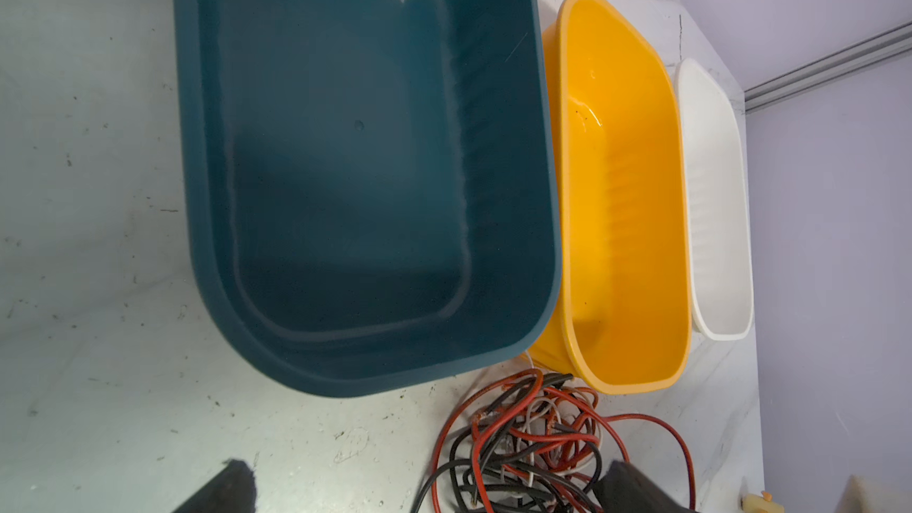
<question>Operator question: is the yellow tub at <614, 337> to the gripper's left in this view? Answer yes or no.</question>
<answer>No.</answer>
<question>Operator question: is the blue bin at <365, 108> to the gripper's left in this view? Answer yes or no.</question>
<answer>Yes.</answer>
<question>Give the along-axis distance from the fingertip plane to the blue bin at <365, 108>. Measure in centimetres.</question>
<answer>15.7cm.</answer>
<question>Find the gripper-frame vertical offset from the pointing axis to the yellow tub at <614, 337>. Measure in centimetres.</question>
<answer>Down 9.3cm.</answer>
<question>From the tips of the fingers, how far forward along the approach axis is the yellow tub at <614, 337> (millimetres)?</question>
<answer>195mm.</answer>
